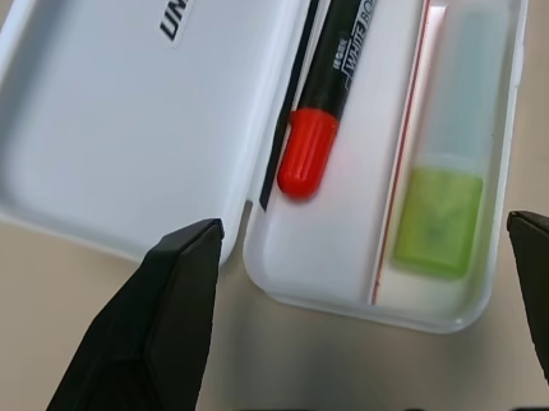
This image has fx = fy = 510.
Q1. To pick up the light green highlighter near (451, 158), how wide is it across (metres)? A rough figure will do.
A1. 0.03 metres

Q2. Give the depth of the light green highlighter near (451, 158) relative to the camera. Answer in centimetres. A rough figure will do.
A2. 18 centimetres

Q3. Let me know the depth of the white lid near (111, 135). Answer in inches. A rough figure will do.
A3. 6 inches

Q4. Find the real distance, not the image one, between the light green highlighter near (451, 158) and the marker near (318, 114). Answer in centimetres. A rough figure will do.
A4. 5 centimetres

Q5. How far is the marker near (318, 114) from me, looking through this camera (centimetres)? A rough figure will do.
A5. 18 centimetres

